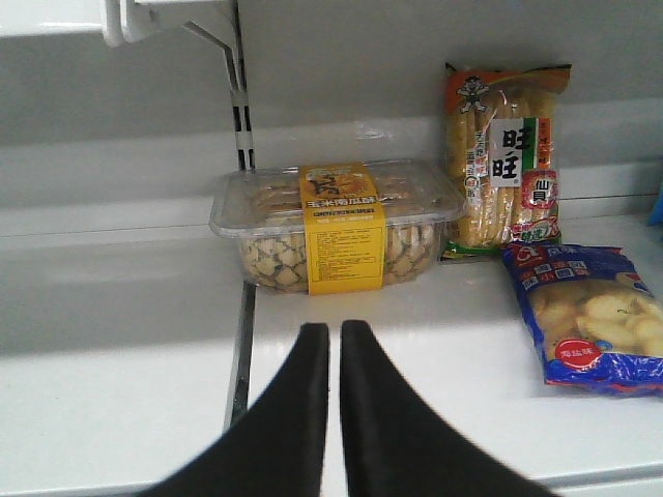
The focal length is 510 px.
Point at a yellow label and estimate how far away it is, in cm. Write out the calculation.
Position in the image: (344, 212)
Edge pixels: (304, 231), (385, 223)
Size in the image = sqrt((385 - 304)^2 + (231 - 223)^2) = 81 px
Real size ≈ 7.2 cm
Distance = focal length * real size / size in the image = 510 * 7.2 / 81 = 45.3 cm
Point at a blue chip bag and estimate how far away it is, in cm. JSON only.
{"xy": [593, 316], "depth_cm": 40.5}
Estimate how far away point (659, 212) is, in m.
0.598
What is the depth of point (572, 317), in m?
0.410
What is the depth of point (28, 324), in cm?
49.1
